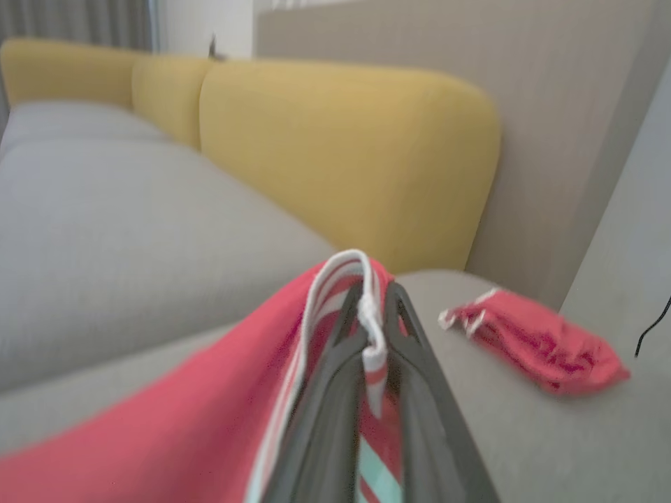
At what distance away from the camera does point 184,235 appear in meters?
0.587

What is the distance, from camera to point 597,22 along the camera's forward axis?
1.901 ft

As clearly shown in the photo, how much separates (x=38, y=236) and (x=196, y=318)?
0.907ft

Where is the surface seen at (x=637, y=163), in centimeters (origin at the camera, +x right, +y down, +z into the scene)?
(70.3, -21.0, 71.4)

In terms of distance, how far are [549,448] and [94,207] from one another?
0.753 metres

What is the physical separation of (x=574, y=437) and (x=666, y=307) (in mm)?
710

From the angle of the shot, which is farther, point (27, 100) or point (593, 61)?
point (27, 100)

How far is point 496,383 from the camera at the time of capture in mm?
316

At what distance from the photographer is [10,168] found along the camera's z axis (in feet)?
2.729

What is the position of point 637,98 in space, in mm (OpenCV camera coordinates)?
(606, -313, 616)

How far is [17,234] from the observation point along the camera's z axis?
0.535 metres

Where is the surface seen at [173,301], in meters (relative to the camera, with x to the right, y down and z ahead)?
(-0.208, 0.065, 0.464)

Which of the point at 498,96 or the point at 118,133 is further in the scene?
the point at 118,133

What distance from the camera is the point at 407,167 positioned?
2.021ft

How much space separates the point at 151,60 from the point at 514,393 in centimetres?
228.7

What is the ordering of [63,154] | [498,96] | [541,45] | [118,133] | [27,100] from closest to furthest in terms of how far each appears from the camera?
[541,45] < [498,96] < [63,154] < [118,133] < [27,100]

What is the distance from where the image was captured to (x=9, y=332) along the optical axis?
1.250 ft

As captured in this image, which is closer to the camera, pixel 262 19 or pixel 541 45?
pixel 541 45

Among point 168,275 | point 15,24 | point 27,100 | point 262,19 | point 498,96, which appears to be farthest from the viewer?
point 15,24

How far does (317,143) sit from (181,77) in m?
1.035

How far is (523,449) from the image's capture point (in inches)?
9.79

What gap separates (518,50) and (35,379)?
3.173 feet

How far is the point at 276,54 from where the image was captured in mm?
1473
